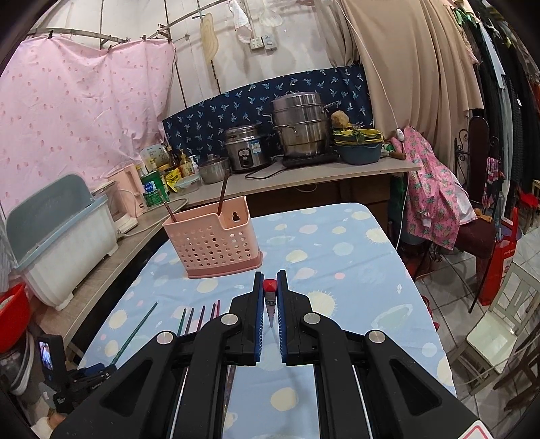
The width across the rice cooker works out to 22.4 centimeters.
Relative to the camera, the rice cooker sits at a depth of 105.5 centimeters.
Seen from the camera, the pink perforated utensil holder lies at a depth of 42.0 centimeters.
